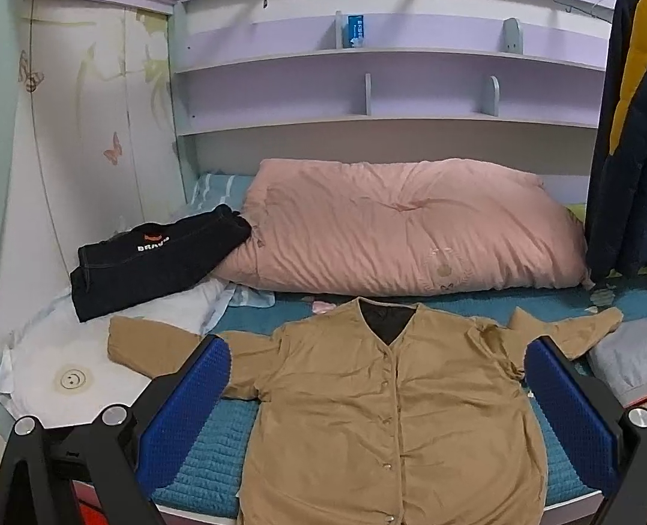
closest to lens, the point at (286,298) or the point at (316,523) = the point at (316,523)
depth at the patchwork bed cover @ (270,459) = no patchwork bed cover in this image
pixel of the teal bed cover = (210,455)
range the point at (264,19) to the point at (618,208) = 53.5 inches
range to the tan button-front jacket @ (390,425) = 22.5 inches
